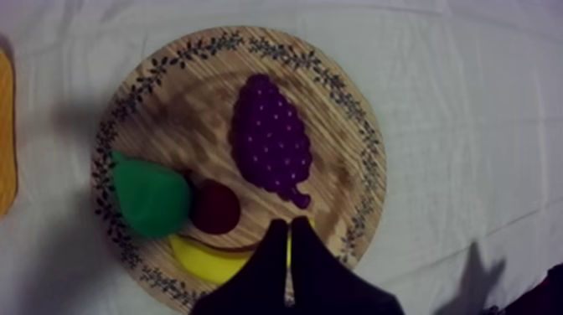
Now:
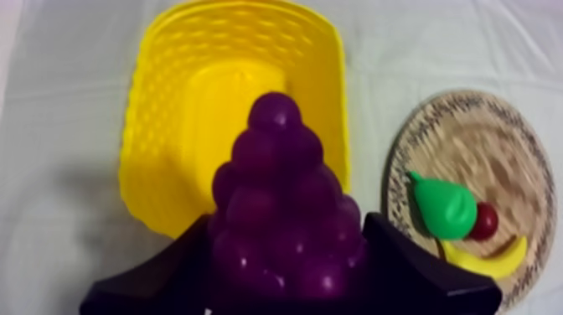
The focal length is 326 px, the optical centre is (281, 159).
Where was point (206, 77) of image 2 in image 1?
out of view
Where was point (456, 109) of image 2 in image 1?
[190, 58]
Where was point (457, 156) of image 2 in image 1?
[192, 120]
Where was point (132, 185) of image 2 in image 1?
out of view
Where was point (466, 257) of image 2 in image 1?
[195, 255]
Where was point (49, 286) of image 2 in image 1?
out of view
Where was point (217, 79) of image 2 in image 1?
out of view
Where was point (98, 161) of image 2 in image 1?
out of view
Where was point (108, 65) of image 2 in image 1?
out of view
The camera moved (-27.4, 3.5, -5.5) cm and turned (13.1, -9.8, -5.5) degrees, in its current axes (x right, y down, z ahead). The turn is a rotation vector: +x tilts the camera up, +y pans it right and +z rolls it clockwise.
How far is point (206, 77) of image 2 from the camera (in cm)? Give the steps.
In image 1: out of view, so can't triangulate
Estimated depth: about 38.6 cm
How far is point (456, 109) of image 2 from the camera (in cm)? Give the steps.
In image 1: (190, 58)
Lens distortion: too large to triangulate
Estimated depth: about 40.1 cm
